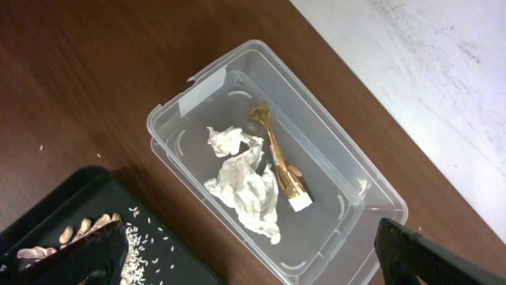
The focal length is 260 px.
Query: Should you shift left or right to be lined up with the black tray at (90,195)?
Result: left
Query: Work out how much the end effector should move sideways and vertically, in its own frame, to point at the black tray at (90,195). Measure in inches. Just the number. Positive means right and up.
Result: (-8.4, -5.4)
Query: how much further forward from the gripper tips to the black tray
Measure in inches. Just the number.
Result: 7.8
